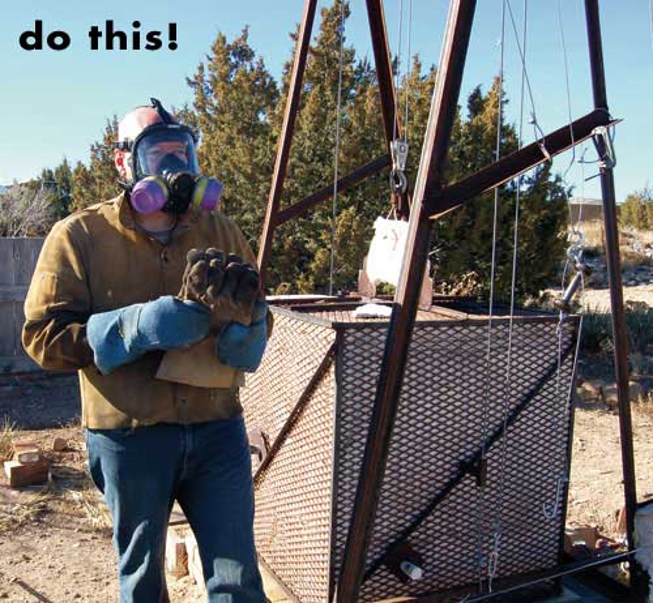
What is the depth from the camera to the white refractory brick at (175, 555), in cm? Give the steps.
Edges: (175, 527), (177, 578)
Physical size across the view ≈ 23.6 cm
Size in the image = sqrt((177 - 175)^2 + (578 - 527)^2) = 51 px
Focal length ≈ 770 px
Depth = focal length * physical size / size in the image = 770 * 23.6 / 51 = 356.3 cm
